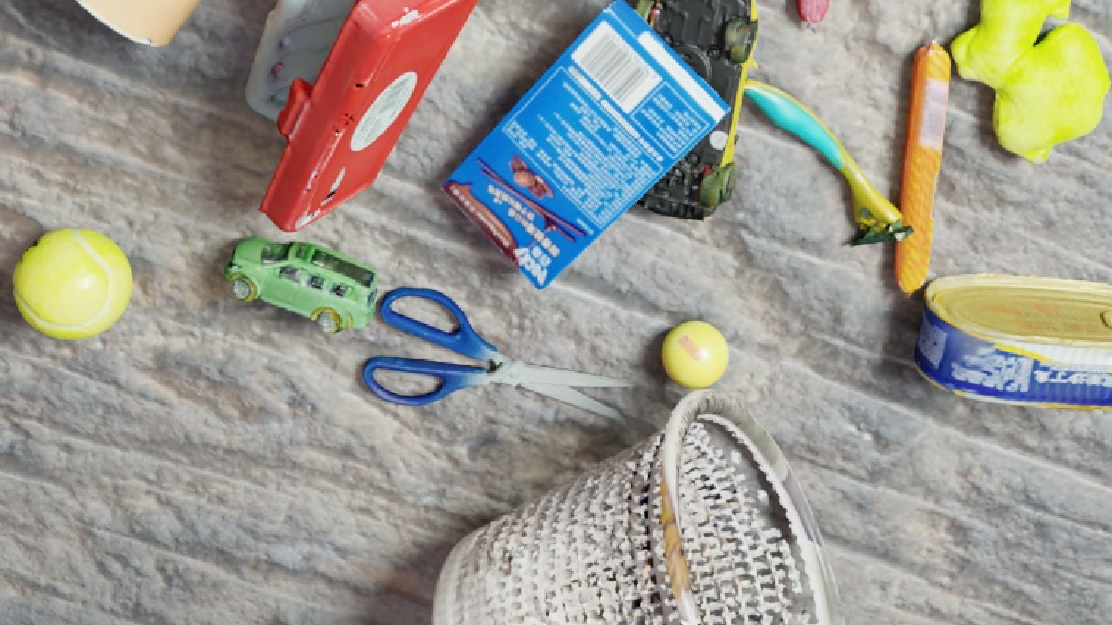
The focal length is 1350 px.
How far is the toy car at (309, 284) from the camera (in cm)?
79.3
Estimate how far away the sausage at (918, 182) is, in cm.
77.7
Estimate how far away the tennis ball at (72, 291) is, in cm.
78.2
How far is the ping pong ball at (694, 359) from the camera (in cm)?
81.4
